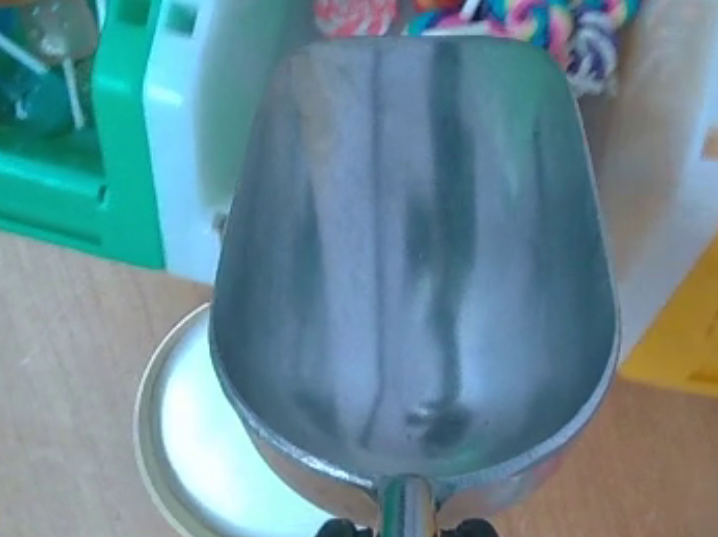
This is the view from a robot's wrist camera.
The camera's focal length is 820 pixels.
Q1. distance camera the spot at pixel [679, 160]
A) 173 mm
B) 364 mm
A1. A

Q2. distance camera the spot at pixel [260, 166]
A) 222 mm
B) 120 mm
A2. B

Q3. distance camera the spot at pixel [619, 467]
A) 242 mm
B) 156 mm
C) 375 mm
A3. A

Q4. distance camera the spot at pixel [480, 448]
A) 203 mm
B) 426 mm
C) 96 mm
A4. C

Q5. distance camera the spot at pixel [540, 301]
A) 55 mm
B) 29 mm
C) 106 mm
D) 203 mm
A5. C

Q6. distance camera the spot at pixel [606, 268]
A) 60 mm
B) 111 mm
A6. B

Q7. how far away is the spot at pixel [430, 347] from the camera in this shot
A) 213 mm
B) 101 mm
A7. B

